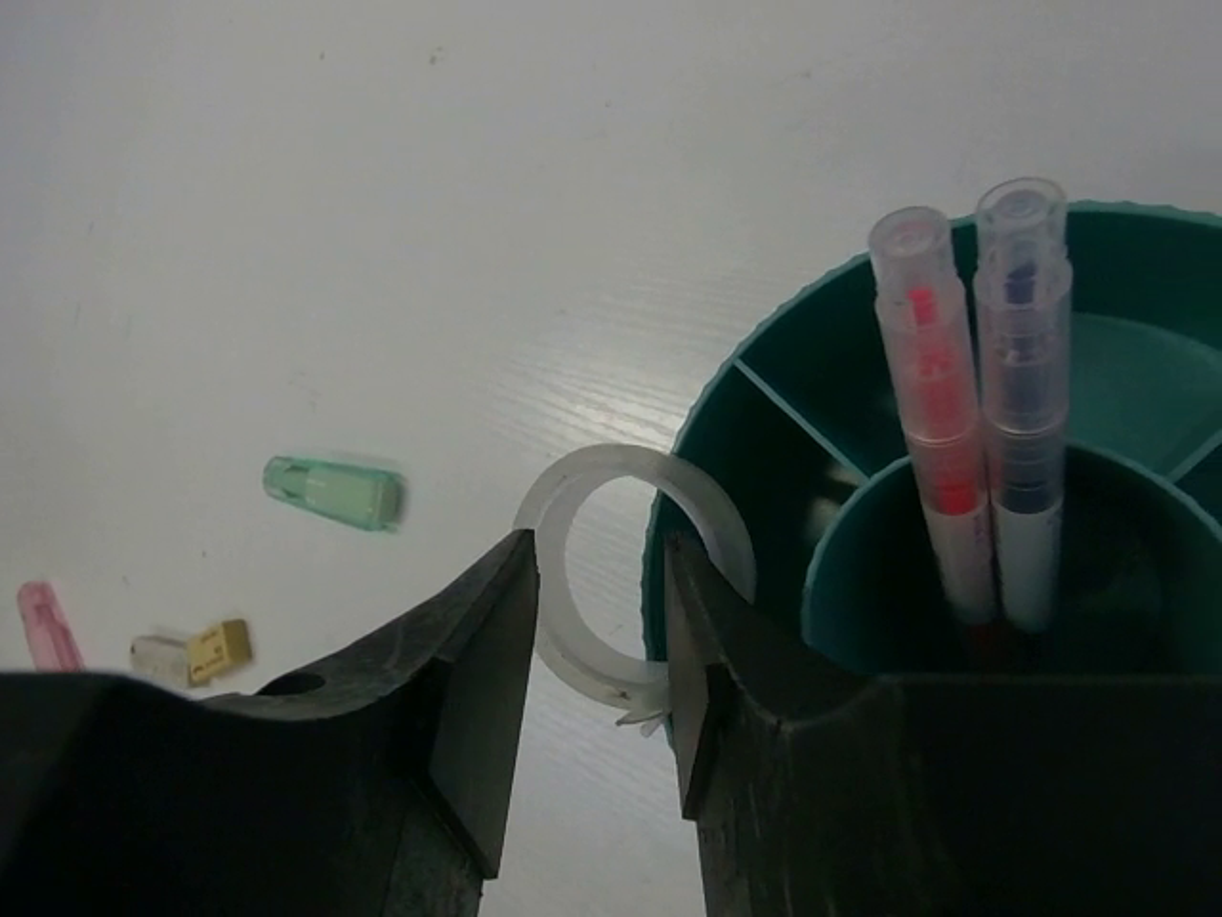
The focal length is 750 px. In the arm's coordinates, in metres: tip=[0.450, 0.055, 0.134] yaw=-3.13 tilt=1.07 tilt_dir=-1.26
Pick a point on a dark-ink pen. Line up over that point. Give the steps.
Dark-ink pen: pixel (1026, 383)
Going straight down, the gripper lands at: (775, 549)
Offset right in the image ~ 0.077 m
Offset up in the image ~ 0.020 m
Image right, in the arm's axes = (cos(yaw), sin(yaw)) = (cos(-3.13), sin(-3.13)) = (-1.000, -0.012)
Image up, in the arm's axes = (-sin(yaw), cos(yaw)) = (0.012, -1.000)
Move = offset right * image right + offset up * image up = 0.077 * (-1.000, -0.012) + 0.020 * (0.012, -1.000) = (-0.077, -0.021) m
New position = tip + move = (0.450, 0.055) + (-0.077, -0.021) = (0.373, 0.034) m
Distance to move = sqrt((-0.077)**2 + (-0.021)**2) = 0.080 m
Lined up already (within 0.02 m)? 0.080 >= 0.02, so no
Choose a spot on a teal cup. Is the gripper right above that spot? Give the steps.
Teal cup: pixel (764, 423)
Going straight down, the gripper lands at: (775, 549)
Offset right in the image ~ 0.022 m
Offset up in the image ~ 0.030 m
Image right, in the arm's axes = (cos(yaw), sin(yaw)) = (cos(-3.13), sin(-3.13)) = (-1.000, -0.012)
Image up, in the arm's axes = (-sin(yaw), cos(yaw)) = (0.012, -1.000)
Move = offset right * image right + offset up * image up = 0.022 * (-1.000, -0.012) + 0.030 * (0.012, -1.000) = (-0.022, -0.030) m
New position = tip + move = (0.450, 0.055) + (-0.022, -0.030) = (0.428, 0.025) m
Distance to move = sqrt((-0.022)**2 + (-0.030)**2) = 0.037 m
Lined up (within 0.02 m)? 0.037 >= 0.02, so no
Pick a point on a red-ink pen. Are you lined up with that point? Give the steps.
Red-ink pen: pixel (936, 423)
Going straight down, the gripper lands at: (775, 549)
Offset right in the image ~ 0.066 m
Offset up in the image ~ 0.017 m
Image right, in the arm's axes = (cos(yaw), sin(yaw)) = (cos(-3.13), sin(-3.13)) = (-1.000, -0.012)
Image up, in the arm's axes = (-sin(yaw), cos(yaw)) = (0.012, -1.000)
Move = offset right * image right + offset up * image up = 0.066 * (-1.000, -0.012) + 0.017 * (0.012, -1.000) = (-0.066, -0.018) m
New position = tip + move = (0.450, 0.055) + (-0.066, -0.018) = (0.384, 0.037) m
Distance to move = sqrt((-0.066)**2 + (-0.018)**2) = 0.068 m
Lined up (within 0.02 m)? 0.068 >= 0.02, so no
